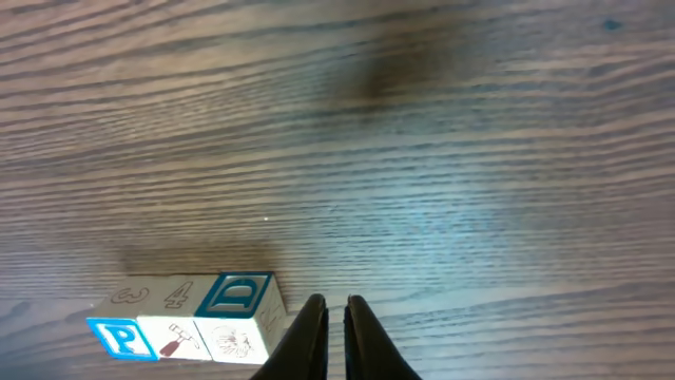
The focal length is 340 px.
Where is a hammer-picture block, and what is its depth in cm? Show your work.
Pixel: (197, 317)
Opposite edges: (89, 318), (284, 318)
Span in the image = 284 - 89 = 195 px
Real span ≈ 9.4 cm
Distance = focal length * real span / span in the image = 340 * 9.4 / 195 = 16.4 cm
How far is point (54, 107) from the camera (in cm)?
14.7
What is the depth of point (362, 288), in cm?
16.6
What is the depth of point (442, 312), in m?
0.165
